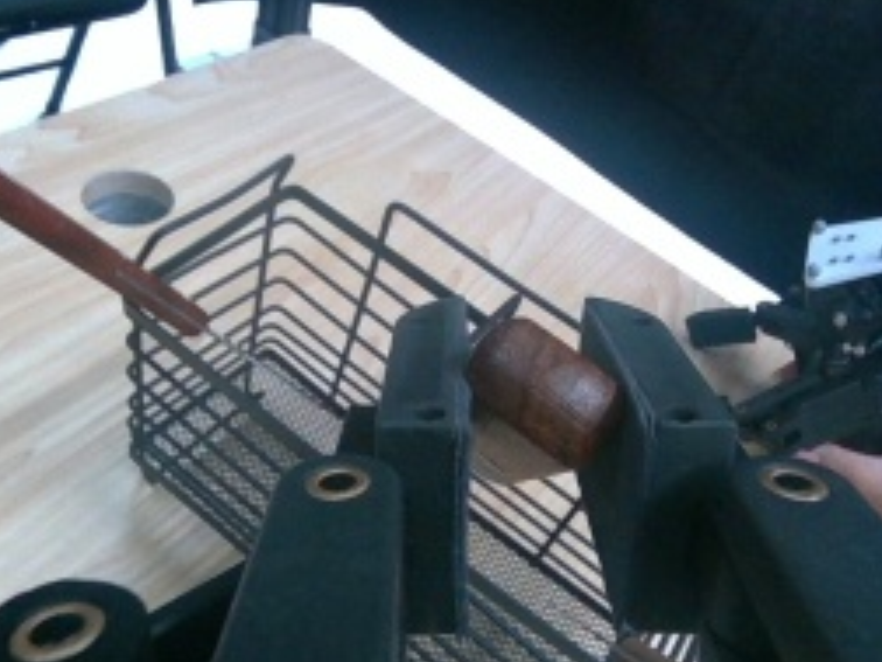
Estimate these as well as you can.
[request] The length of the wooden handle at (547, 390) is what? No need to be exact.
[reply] 2 cm
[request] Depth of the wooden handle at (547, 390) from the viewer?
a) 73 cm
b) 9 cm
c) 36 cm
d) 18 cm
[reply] b
